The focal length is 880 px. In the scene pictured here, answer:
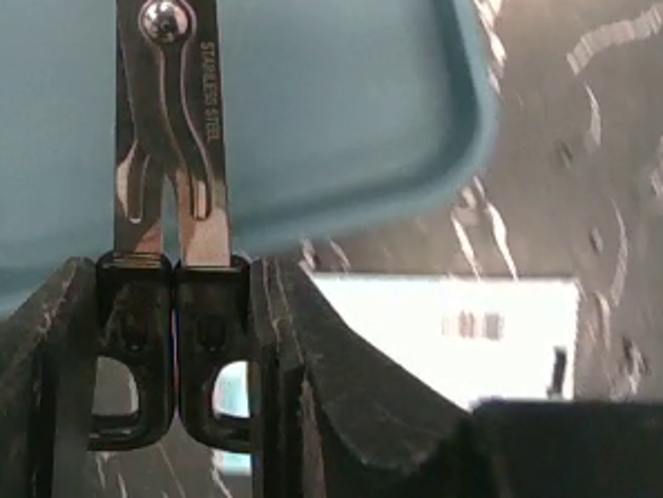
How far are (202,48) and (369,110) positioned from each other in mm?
124

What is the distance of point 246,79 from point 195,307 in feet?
0.350

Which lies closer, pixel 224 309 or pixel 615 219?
pixel 224 309

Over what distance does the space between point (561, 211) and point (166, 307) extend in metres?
0.141

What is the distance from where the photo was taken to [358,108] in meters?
0.238

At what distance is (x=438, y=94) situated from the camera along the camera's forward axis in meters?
0.238

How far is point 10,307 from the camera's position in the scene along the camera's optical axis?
231 mm

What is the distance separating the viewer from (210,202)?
0.437 ft

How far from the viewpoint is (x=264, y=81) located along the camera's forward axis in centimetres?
23.6

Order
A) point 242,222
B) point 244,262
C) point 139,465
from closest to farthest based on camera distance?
1. point 244,262
2. point 242,222
3. point 139,465

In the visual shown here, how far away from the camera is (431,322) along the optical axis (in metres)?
0.254

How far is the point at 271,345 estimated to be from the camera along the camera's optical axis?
0.336 ft

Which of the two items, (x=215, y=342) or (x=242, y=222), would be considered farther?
(x=242, y=222)

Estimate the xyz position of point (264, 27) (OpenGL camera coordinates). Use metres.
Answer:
(-0.018, 0.059, -0.232)

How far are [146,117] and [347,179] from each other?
12.4 centimetres

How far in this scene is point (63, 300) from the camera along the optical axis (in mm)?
114

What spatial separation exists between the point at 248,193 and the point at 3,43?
7.9 centimetres

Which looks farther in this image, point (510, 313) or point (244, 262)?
point (510, 313)

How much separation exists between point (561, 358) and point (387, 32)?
10.4 cm

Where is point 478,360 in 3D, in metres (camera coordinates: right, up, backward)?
(0.041, -0.031, -0.258)

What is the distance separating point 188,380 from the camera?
0.152 m

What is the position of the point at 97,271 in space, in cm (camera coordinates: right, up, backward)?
(-3.8, -0.4, -14.1)

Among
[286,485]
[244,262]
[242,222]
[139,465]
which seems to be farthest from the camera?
[139,465]
